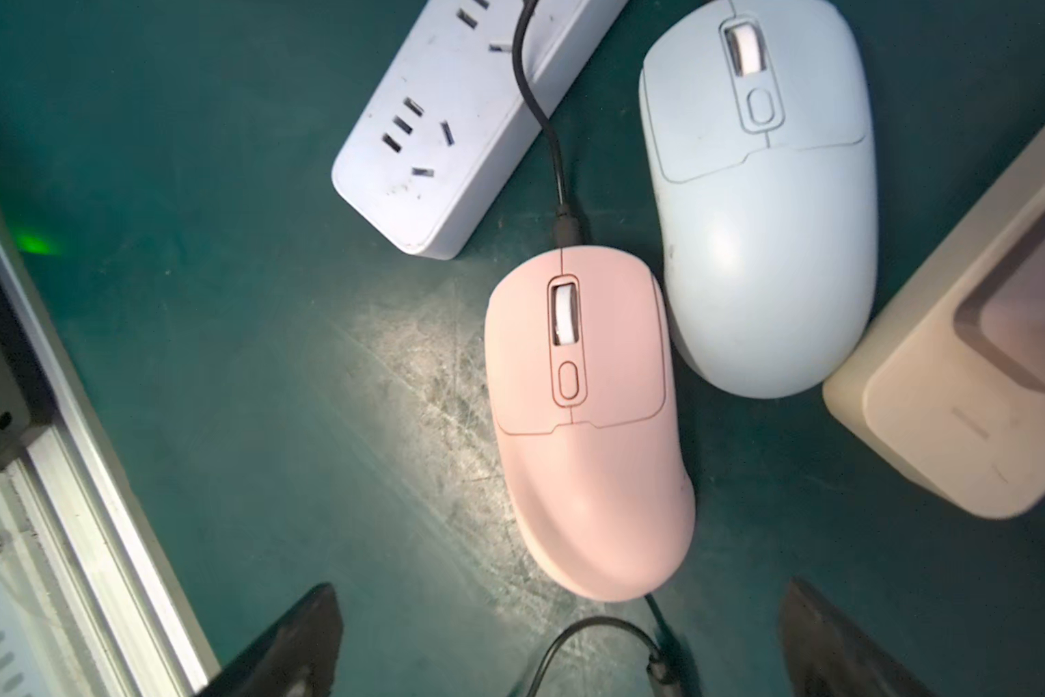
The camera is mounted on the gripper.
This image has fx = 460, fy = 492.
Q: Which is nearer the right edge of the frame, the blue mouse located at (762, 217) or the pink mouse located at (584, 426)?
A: The blue mouse
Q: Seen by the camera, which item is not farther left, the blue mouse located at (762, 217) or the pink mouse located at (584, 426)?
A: The blue mouse
